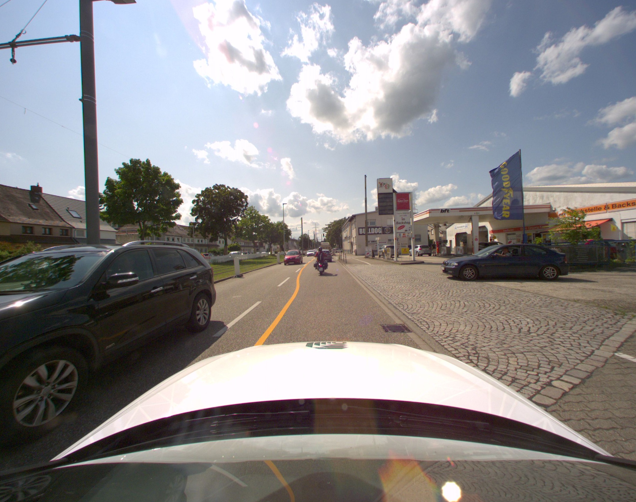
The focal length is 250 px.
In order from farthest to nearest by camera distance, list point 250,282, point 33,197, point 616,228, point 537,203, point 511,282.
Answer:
point 33,197
point 537,203
point 616,228
point 250,282
point 511,282

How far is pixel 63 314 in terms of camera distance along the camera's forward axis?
97.8 inches

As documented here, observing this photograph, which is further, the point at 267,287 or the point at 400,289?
the point at 267,287

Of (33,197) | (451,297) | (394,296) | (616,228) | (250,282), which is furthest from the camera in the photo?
(33,197)

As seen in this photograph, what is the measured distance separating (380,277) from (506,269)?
16.4 ft

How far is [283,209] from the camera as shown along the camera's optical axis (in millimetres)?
38458

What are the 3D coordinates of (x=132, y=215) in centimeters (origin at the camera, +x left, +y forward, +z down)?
(1465, 1997, -278)

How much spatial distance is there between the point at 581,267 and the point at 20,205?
5199 centimetres

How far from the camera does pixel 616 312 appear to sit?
15.3 ft

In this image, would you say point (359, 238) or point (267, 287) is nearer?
point (267, 287)

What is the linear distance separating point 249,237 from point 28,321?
52015 mm

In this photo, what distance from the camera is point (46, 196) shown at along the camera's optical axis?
34.5 meters

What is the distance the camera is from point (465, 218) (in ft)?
94.0

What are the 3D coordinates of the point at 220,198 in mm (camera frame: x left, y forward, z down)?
(14079, 36007, -7466)

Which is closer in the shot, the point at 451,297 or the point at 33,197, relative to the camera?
the point at 451,297

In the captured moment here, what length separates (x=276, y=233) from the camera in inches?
2797

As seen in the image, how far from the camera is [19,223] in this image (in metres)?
27.8

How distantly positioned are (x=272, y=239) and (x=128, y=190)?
163 feet

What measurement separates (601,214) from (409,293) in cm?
2380

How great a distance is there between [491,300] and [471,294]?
822mm

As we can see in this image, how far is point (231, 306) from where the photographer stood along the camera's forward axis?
276 inches

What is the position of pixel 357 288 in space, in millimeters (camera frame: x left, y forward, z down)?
(-1525, 9577, 1408)

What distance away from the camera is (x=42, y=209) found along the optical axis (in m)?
32.3
